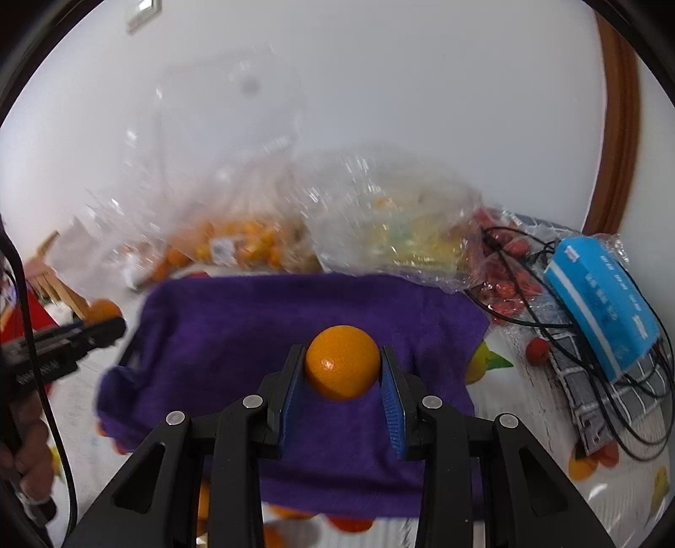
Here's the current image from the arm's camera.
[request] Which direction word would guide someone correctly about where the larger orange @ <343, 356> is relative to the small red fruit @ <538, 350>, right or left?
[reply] left
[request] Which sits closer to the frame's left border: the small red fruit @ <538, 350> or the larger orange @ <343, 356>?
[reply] the larger orange
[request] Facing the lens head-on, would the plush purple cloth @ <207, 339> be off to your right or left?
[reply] right
